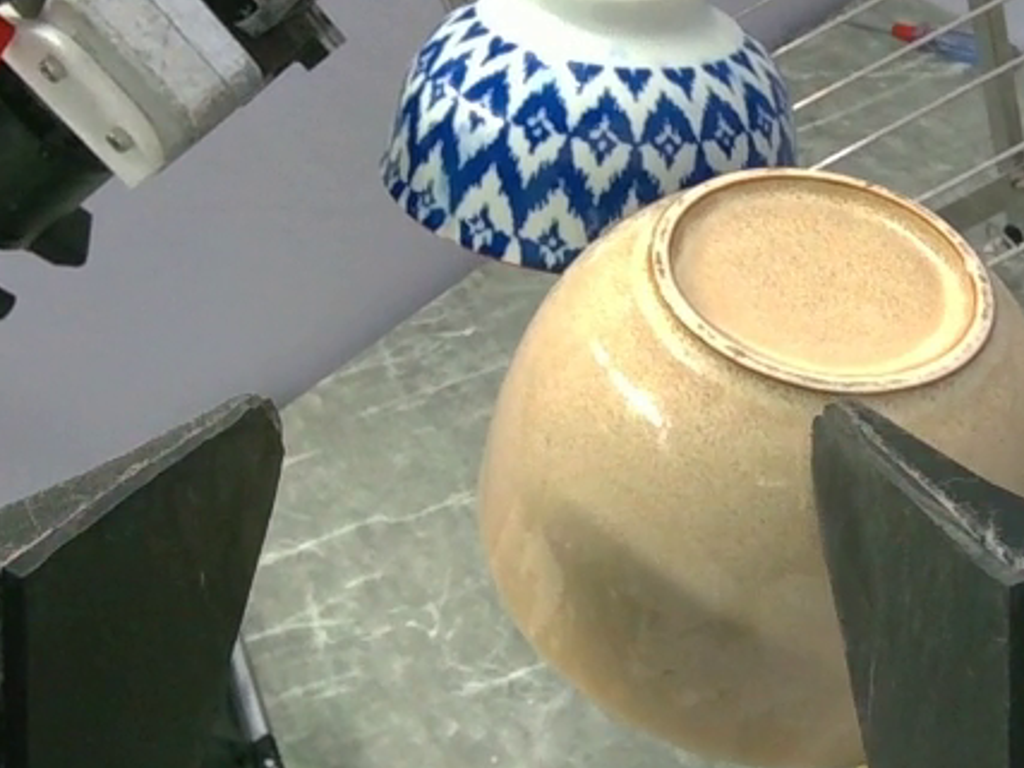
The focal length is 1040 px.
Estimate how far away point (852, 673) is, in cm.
12.6
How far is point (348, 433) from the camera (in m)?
0.791
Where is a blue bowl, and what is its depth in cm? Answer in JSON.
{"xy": [598, 97], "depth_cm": 23.9}
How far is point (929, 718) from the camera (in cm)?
10.0
